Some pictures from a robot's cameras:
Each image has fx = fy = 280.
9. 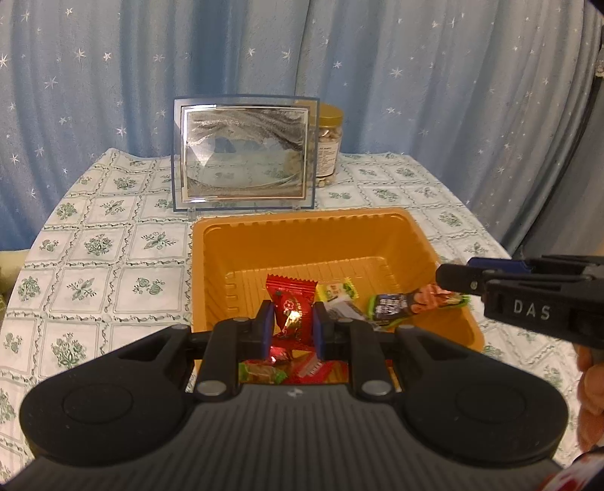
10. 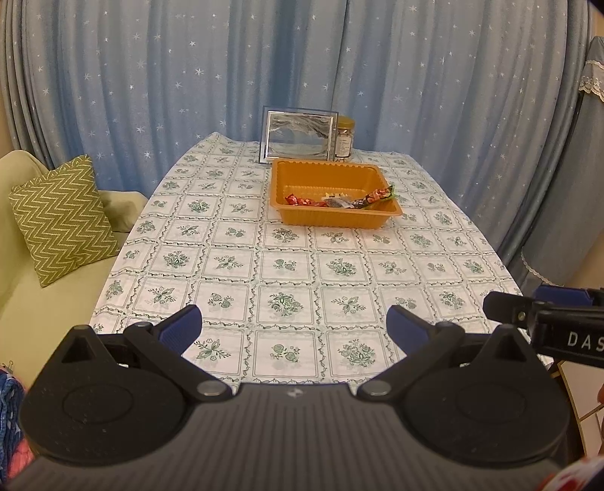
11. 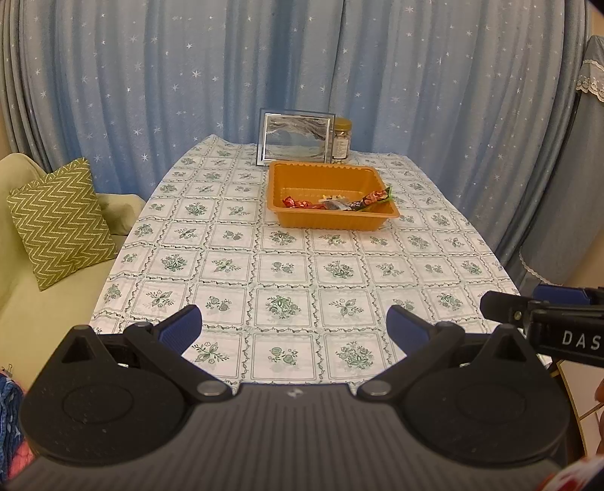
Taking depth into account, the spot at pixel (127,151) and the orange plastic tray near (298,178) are 80 cm apart.
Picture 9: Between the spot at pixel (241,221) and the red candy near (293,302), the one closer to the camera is the red candy near (293,302).
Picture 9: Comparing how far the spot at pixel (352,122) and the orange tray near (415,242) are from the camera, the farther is the spot at pixel (352,122).
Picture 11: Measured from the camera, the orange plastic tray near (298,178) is 70 cm away.
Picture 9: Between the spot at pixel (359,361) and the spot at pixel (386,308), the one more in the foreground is the spot at pixel (359,361).
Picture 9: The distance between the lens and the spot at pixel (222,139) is 38 cm.
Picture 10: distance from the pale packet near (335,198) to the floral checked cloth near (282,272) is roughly 25 cm
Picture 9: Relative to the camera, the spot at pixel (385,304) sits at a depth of 30 cm.
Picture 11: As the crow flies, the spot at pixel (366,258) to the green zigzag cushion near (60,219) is 100 cm.
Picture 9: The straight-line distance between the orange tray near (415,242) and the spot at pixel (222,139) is 30 cm.
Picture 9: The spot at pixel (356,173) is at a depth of 57 cm.
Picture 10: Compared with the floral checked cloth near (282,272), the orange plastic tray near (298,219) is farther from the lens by 9 cm.
